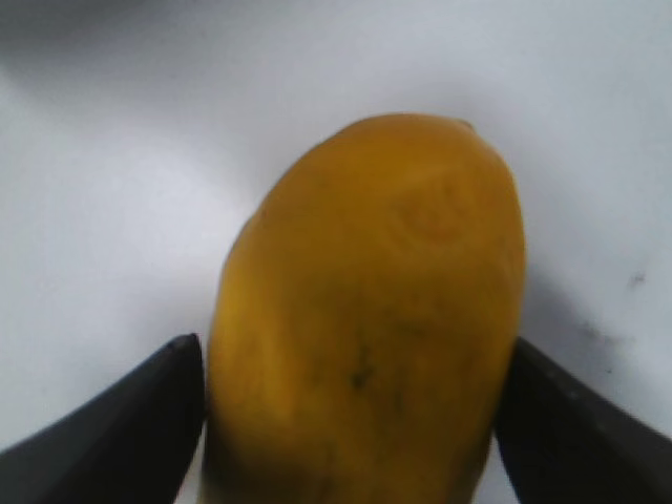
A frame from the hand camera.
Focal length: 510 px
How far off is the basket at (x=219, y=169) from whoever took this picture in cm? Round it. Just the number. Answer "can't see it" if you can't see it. can't see it
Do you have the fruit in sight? Yes.
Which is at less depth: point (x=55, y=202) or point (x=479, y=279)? point (x=479, y=279)
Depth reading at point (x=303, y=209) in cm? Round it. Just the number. 9
